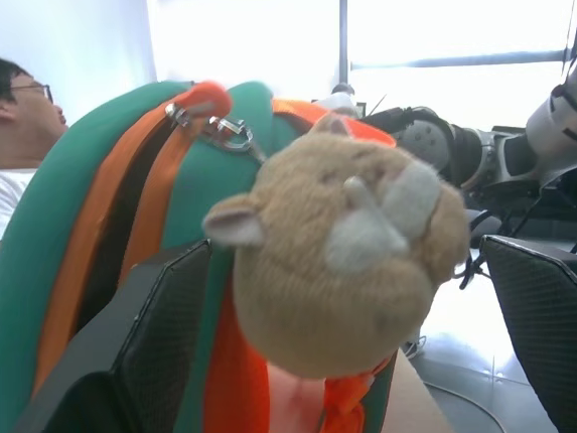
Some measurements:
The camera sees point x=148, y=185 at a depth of one hundred eighteen millimetres.
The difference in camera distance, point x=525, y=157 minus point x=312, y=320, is two hundred thirty-seven millimetres.
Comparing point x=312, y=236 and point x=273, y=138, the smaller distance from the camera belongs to point x=312, y=236.
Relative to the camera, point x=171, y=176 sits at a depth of one hundred twenty millimetres.
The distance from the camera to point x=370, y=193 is one hundred thirteen millimetres.
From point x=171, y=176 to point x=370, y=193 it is fifty-nine millimetres.
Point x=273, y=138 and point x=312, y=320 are seventy-three millimetres apart.
